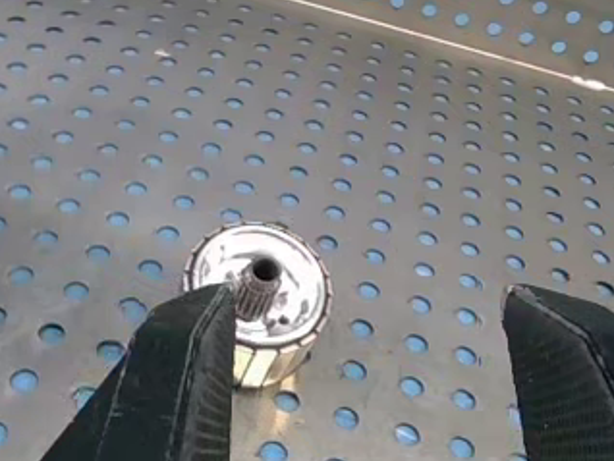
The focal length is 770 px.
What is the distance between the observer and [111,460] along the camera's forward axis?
65 mm

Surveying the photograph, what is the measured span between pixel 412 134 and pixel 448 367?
10.4 centimetres

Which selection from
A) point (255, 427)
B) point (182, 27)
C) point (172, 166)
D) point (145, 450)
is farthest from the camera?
point (182, 27)

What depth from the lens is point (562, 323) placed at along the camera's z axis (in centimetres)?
8.6

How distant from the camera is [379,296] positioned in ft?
0.72

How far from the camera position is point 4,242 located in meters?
0.20

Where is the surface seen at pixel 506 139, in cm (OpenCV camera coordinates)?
(7.7, -3.5, 29.7)

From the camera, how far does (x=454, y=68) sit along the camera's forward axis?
1.079 feet

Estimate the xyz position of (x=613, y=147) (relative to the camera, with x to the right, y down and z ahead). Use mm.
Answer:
(124, -34, 313)

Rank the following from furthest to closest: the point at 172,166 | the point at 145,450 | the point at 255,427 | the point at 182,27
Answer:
the point at 182,27 > the point at 172,166 > the point at 255,427 > the point at 145,450

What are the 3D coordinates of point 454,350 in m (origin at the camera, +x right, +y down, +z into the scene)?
(0.041, 0.033, 0.212)

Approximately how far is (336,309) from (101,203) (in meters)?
0.08

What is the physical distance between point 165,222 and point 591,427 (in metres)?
0.17

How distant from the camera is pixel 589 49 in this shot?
1.127ft

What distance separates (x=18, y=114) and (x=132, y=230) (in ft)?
0.20

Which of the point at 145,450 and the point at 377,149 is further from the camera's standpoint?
the point at 377,149

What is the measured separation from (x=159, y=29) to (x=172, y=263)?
0.12m

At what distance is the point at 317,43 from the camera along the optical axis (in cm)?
31.5

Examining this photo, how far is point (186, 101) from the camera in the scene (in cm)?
26.7

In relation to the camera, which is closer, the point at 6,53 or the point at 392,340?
the point at 392,340

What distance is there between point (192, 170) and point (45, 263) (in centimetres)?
6.0

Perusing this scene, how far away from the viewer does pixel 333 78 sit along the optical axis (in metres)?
0.30
